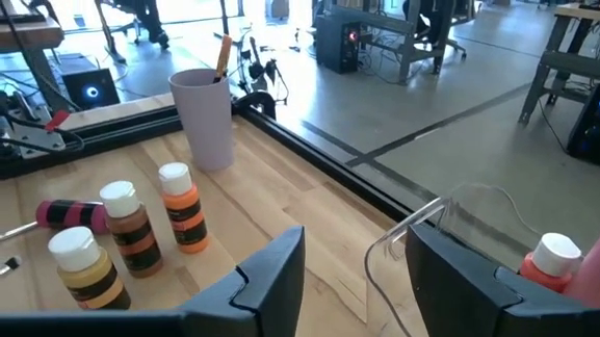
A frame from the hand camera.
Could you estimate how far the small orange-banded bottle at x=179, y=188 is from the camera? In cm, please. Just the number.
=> 33
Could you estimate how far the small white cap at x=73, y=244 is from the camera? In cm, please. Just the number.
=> 24
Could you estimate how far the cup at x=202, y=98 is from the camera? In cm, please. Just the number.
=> 44
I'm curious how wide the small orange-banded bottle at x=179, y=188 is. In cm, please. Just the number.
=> 3
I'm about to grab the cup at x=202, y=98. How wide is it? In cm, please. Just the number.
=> 7
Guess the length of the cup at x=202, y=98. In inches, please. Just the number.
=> 6
